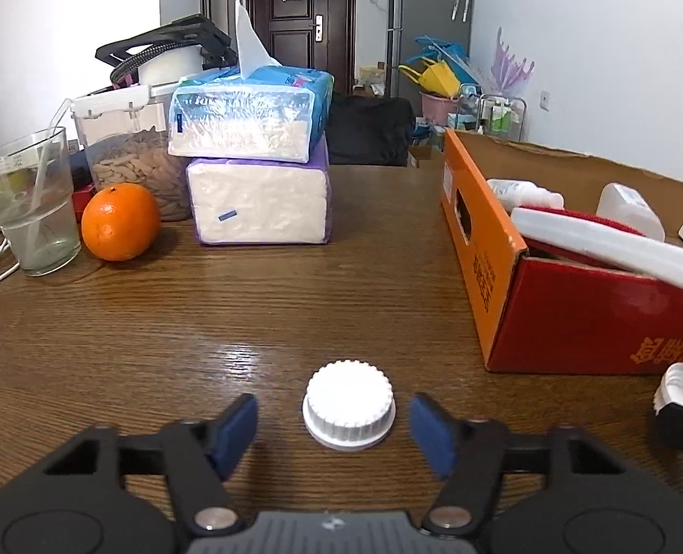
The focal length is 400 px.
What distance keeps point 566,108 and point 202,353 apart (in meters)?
1.693

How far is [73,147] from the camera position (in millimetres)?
293

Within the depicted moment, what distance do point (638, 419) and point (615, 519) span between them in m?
0.167

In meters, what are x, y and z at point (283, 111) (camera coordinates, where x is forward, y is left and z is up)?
(0.246, 0.037, 0.109)

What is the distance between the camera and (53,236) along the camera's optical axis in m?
0.265

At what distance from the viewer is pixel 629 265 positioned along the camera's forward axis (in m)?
0.165

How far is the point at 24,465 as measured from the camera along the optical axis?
5.26 inches

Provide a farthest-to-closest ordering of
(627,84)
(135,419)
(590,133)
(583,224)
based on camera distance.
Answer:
1. (590,133)
2. (627,84)
3. (583,224)
4. (135,419)

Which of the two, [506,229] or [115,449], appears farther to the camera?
[506,229]

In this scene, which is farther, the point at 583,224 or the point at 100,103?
the point at 100,103

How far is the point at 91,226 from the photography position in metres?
0.254

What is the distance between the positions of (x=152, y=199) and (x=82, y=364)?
5.53 inches

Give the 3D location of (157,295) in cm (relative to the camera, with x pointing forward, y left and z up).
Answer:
(24.7, 12.2, -1.1)

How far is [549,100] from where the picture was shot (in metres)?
1.486

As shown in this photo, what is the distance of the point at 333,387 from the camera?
0.554 ft

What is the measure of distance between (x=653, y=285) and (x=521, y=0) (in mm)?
2188

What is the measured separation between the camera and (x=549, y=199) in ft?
0.917

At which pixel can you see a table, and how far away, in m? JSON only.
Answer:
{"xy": [122, 331], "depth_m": 0.217}
